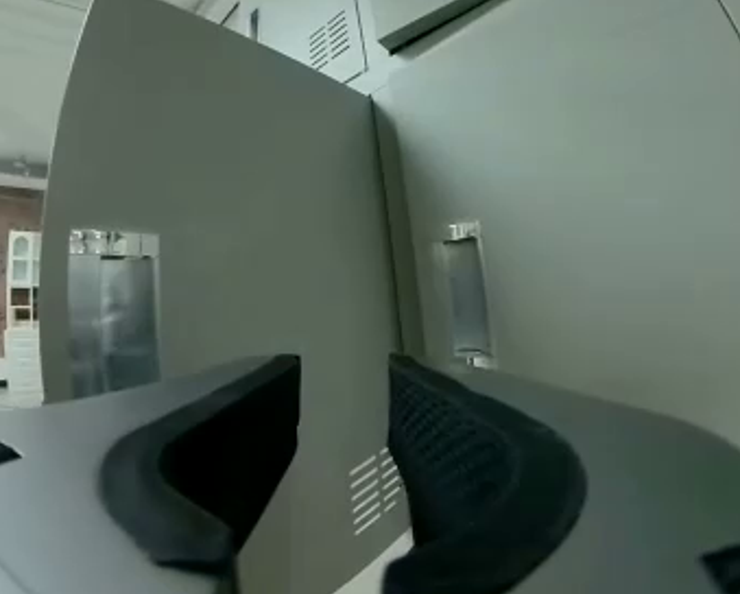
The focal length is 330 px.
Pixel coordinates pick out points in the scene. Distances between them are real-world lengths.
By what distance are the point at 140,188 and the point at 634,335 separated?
28.4cm

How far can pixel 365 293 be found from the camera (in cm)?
26.7

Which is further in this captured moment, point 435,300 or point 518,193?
point 435,300

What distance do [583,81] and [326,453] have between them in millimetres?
302

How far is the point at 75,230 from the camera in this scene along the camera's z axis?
111mm

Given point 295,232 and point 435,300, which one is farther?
point 435,300

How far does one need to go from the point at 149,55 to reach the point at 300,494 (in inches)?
11.11

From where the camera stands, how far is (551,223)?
0.659ft

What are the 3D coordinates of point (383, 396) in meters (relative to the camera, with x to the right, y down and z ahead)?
(0.011, 0.082, 0.281)

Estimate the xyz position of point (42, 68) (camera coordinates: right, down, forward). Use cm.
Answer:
(-258.5, -155.8, 141.9)

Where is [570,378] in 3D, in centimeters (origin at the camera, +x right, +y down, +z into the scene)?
(12.8, 5.8, 20.6)

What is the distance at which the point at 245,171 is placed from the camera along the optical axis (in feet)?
0.588

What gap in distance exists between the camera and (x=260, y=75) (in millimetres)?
183

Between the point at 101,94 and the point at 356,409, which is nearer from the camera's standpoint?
the point at 101,94

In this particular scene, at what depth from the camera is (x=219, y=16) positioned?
128.4cm

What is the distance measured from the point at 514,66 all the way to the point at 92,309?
0.296m

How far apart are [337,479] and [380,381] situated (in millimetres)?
81

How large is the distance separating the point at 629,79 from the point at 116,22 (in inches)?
12.21

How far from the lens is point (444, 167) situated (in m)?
0.243

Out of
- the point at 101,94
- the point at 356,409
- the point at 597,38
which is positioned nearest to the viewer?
the point at 101,94

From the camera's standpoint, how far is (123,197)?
126 mm

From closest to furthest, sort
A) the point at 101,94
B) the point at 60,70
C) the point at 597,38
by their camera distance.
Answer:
the point at 101,94, the point at 597,38, the point at 60,70

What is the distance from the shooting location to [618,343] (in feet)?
0.610
